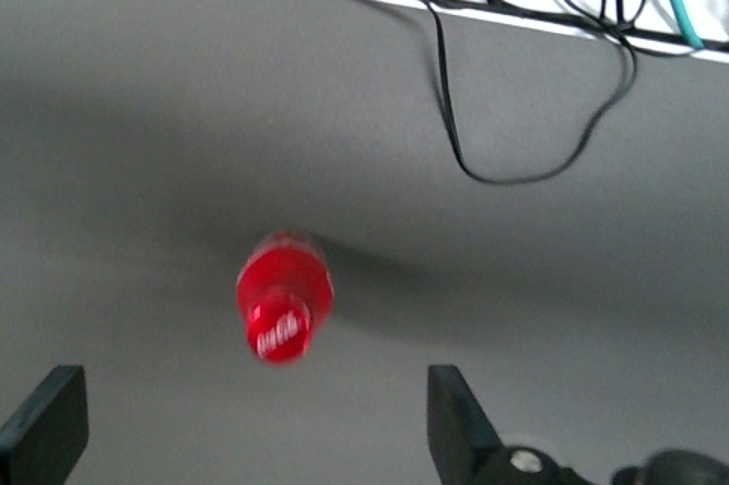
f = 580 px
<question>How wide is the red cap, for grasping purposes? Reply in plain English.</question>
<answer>To fit around the red cap, the fingers should spread 1.0 in.</answer>
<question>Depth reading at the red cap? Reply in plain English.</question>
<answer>The red cap is at a depth of 9.1 in.</answer>
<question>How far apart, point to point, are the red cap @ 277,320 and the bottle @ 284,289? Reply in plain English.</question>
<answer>From the red cap @ 277,320 to the bottle @ 284,289 it is 0.7 in.</answer>
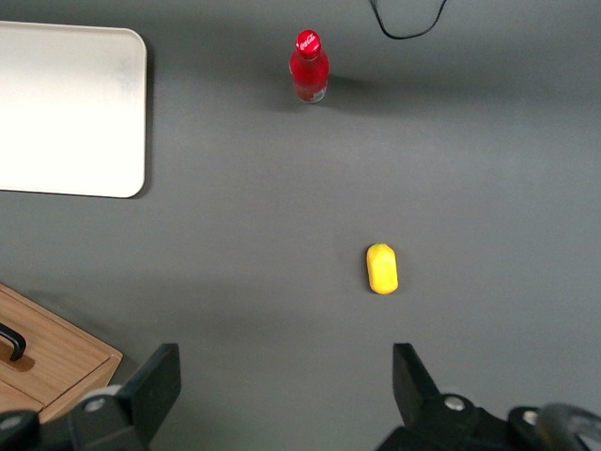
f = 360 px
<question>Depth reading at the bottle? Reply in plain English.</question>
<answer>The bottle is at a depth of 16.7 in.</answer>
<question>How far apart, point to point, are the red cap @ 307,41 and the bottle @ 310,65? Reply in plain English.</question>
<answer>From the red cap @ 307,41 to the bottle @ 310,65 it is 1.4 in.</answer>
